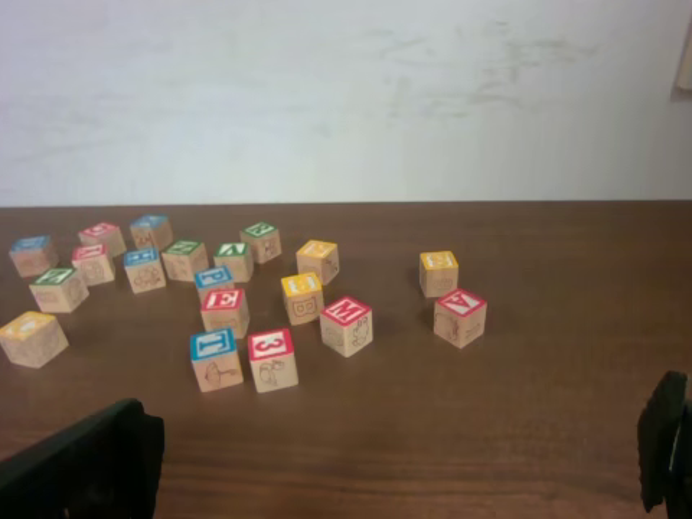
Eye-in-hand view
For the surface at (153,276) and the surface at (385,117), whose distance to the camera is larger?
The surface at (385,117)
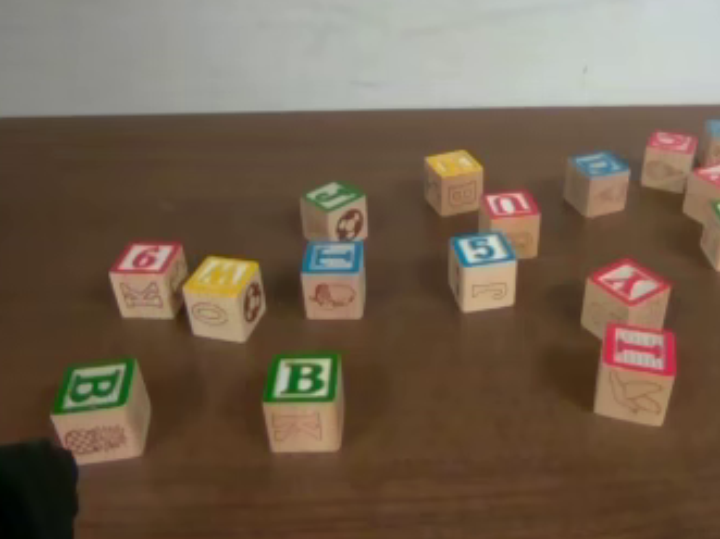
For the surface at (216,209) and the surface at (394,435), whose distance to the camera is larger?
The surface at (216,209)
